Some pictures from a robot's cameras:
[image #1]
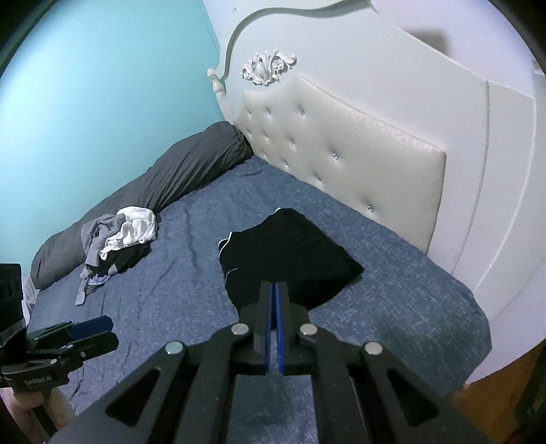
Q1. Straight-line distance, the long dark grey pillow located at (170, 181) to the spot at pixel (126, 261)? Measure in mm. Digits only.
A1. 425

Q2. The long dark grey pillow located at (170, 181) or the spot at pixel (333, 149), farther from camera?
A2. long dark grey pillow located at (170, 181)

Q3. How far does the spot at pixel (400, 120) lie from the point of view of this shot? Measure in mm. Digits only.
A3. 239

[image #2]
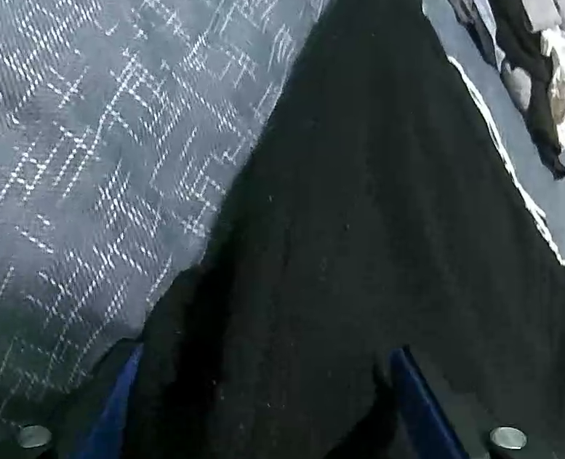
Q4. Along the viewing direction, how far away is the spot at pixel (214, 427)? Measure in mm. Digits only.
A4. 101

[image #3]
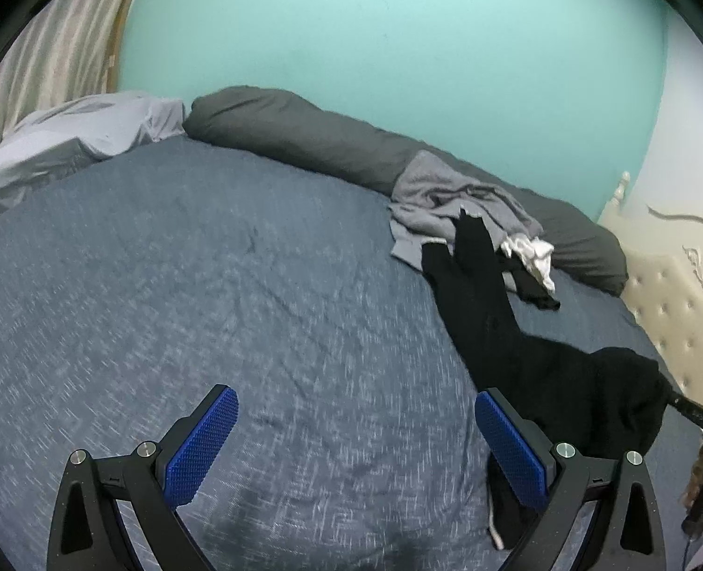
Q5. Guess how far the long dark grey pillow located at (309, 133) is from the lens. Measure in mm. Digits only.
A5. 762

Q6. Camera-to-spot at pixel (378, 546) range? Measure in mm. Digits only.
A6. 156

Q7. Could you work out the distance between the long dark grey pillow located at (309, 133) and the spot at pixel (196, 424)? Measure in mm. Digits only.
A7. 849

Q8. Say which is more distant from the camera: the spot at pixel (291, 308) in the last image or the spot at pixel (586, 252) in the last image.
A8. spot at pixel (586, 252) in the last image

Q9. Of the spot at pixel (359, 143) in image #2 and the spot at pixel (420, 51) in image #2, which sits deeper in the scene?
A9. spot at pixel (420, 51) in image #2

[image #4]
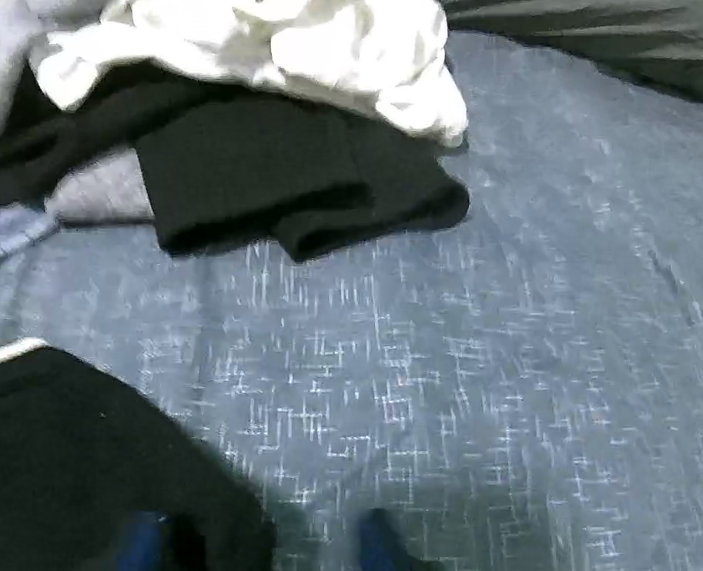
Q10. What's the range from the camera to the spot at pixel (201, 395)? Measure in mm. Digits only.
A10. 181

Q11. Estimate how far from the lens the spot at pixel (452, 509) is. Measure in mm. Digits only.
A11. 164

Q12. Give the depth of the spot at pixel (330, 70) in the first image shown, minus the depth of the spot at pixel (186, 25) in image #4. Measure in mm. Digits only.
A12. 67

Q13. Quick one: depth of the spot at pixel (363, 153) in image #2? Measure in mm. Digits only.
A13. 177

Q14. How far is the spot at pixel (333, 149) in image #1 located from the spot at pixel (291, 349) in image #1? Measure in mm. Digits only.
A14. 437

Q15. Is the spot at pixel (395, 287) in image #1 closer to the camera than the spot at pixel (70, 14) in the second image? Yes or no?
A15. no

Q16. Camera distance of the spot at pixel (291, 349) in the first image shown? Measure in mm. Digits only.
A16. 71

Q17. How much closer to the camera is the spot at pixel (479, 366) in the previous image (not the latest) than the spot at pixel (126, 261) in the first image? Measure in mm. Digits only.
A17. 332

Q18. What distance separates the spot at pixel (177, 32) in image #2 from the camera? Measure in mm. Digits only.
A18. 130

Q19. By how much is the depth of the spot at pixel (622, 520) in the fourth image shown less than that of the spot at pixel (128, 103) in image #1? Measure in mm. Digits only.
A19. 680

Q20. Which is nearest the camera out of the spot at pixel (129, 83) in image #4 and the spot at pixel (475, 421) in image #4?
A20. spot at pixel (475, 421) in image #4

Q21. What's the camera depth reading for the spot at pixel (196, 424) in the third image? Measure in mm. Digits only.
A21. 76

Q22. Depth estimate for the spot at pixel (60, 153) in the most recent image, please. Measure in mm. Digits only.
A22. 215

